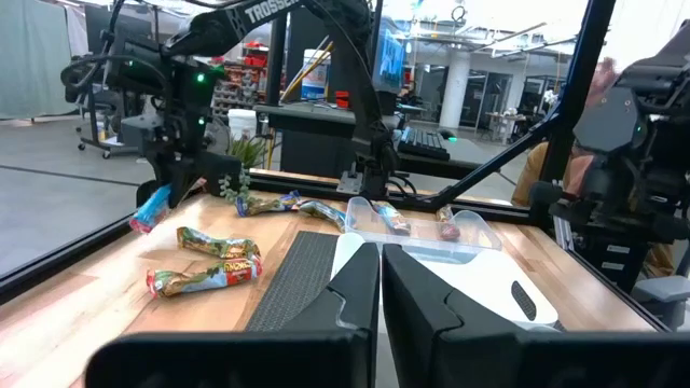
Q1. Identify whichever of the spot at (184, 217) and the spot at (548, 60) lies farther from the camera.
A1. the spot at (548, 60)

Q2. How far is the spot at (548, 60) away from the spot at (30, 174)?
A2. 528.9 cm

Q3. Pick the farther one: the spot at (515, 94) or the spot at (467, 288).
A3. the spot at (515, 94)

